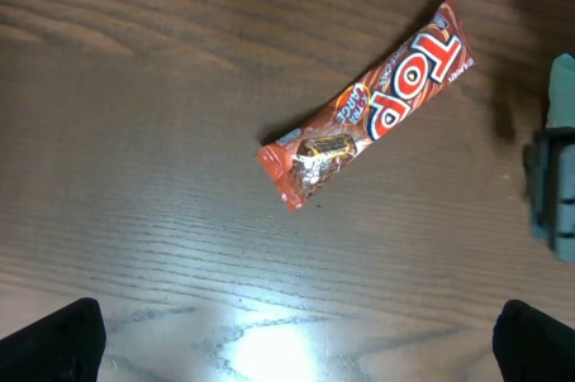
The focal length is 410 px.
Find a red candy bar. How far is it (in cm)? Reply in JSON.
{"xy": [314, 151], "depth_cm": 28.2}
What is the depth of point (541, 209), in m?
0.230
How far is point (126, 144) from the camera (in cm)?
29.3
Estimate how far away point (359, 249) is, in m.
0.321
